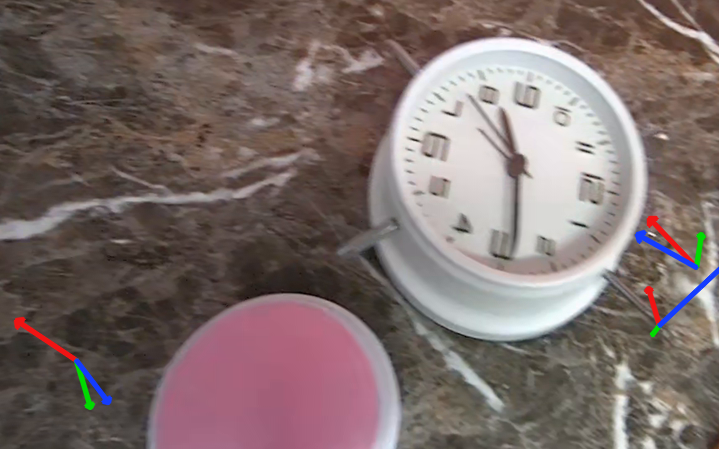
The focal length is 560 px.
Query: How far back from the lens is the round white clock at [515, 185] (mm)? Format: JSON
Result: {"value_mm": 210}
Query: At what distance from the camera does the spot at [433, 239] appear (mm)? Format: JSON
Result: {"value_mm": 194}
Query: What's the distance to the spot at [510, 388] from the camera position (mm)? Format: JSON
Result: {"value_mm": 229}
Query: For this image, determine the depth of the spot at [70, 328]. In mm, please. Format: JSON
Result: {"value_mm": 244}
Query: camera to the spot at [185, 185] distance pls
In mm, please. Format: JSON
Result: {"value_mm": 263}
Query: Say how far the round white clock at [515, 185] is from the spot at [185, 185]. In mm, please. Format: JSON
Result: {"value_mm": 140}
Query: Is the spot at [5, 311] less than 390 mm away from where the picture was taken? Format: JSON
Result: {"value": true}
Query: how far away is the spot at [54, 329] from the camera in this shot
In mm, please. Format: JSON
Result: {"value_mm": 244}
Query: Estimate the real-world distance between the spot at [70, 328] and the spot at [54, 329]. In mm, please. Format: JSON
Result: {"value_mm": 5}
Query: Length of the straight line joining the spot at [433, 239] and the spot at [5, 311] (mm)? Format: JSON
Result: {"value_mm": 165}
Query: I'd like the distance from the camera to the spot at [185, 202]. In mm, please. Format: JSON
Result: {"value_mm": 260}
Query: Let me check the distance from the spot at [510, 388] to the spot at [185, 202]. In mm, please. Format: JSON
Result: {"value_mm": 155}
